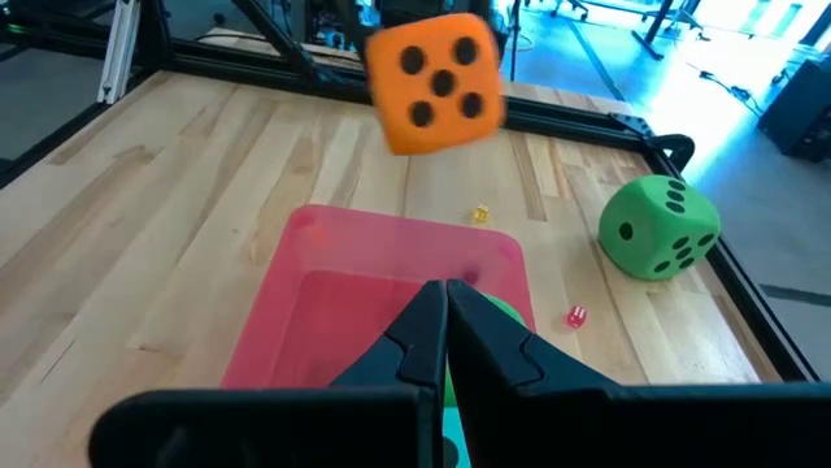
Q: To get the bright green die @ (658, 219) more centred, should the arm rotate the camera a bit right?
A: Yes
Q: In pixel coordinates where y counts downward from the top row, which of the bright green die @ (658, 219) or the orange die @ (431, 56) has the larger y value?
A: The bright green die
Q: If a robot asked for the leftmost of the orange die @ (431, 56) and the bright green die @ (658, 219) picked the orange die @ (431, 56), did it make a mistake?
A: No
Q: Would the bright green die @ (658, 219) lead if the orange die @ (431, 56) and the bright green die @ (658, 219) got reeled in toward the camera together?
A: No
